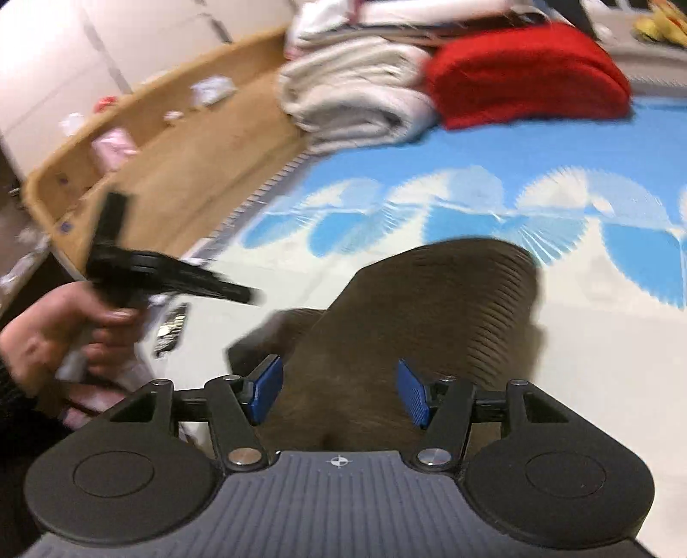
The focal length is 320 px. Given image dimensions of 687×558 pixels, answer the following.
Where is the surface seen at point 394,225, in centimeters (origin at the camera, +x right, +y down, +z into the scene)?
(10.5, -13.0, 63.8)

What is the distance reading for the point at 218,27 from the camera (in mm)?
1019

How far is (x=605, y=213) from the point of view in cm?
38.7

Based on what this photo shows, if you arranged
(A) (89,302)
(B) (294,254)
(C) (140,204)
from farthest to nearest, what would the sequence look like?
(C) (140,204)
(B) (294,254)
(A) (89,302)

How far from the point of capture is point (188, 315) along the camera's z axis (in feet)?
2.537

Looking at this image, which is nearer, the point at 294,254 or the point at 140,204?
the point at 294,254

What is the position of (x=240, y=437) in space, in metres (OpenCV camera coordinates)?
(-0.023, 0.033, 0.063)

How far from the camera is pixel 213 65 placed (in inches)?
40.53

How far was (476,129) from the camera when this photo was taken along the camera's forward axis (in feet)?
2.597

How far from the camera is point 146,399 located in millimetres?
76

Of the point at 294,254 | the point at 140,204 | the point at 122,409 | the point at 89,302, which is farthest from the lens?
the point at 140,204

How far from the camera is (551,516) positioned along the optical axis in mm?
34

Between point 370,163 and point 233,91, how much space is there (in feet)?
2.351

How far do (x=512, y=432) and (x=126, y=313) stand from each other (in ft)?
0.988

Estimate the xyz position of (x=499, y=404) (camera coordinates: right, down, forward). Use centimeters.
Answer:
(4.6, 3.4, 8.2)

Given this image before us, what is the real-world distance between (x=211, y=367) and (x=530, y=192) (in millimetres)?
703

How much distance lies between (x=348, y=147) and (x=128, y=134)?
0.874 meters

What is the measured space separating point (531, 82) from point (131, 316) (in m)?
0.954

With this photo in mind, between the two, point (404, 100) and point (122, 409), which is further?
point (404, 100)

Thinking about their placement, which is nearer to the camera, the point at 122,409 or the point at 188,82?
the point at 122,409

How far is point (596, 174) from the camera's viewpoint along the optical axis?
452 mm

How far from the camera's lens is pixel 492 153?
665 mm

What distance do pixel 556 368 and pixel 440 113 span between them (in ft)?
2.916
